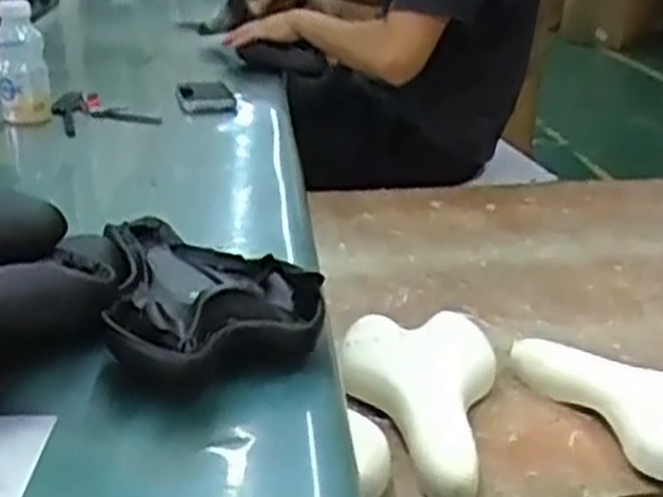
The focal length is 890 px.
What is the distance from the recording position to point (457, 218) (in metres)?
1.499

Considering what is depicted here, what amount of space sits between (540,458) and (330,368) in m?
0.280

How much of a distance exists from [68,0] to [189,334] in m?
2.036

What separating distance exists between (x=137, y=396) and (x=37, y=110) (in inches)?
30.35

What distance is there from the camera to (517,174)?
1.864 metres

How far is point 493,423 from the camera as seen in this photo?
0.856 metres

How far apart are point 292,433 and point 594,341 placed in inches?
25.10

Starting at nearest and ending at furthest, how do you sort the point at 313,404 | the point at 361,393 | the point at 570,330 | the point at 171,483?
the point at 171,483
the point at 313,404
the point at 361,393
the point at 570,330

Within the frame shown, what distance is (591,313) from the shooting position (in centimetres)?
112.2

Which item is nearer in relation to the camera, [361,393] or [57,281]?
[57,281]

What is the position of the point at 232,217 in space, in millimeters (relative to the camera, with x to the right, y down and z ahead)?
(-142, -45, 1280)

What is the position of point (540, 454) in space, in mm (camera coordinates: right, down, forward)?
(189, 187, 804)

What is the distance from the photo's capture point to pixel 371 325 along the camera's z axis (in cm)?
92.2

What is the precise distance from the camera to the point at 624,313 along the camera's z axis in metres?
1.105

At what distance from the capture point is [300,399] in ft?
1.912

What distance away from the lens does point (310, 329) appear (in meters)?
0.604

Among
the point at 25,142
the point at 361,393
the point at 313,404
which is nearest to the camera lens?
the point at 313,404

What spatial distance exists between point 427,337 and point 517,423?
4.94 inches

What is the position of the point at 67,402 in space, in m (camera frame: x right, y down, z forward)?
(-0.178, 0.103, 0.597)

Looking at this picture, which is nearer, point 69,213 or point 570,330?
point 570,330

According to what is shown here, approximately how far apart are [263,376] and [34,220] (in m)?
0.179

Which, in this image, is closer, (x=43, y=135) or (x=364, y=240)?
(x=43, y=135)

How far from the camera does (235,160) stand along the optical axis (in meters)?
1.258
